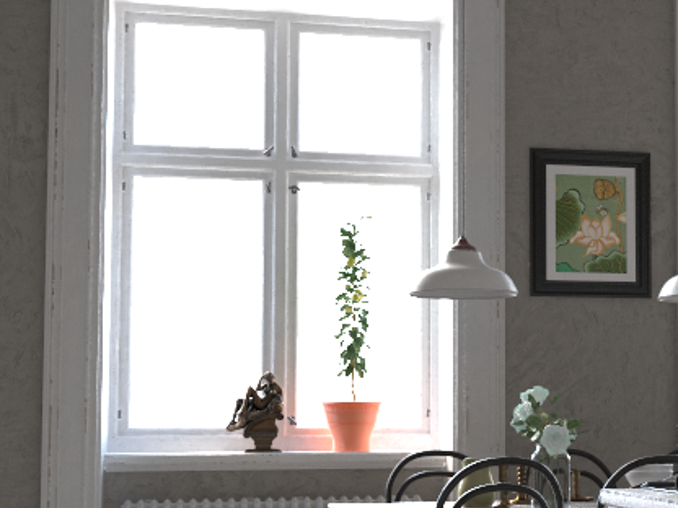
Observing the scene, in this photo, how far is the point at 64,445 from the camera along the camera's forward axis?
565 cm

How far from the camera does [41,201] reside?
5.77 meters

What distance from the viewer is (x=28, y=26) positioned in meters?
5.85

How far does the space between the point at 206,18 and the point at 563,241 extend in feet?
5.84

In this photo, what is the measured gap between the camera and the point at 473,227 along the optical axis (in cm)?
588

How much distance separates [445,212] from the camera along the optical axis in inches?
239

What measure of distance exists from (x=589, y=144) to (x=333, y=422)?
1568 millimetres

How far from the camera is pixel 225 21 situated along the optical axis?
249 inches

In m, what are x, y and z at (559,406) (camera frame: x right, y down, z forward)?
(0.90, 0.62, 5.85)

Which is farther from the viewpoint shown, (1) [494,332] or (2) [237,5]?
(2) [237,5]

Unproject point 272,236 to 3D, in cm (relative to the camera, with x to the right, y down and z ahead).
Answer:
(-27, -7, 621)

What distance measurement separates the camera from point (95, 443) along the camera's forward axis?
223 inches

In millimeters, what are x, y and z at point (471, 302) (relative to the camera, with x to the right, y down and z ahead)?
(534, 193, 5839)

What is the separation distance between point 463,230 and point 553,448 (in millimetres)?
1459

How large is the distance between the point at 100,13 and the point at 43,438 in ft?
5.39

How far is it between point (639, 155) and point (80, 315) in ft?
7.65

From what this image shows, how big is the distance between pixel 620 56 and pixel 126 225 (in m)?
2.17

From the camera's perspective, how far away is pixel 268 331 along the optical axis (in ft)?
20.3

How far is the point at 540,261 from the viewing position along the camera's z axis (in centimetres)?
589
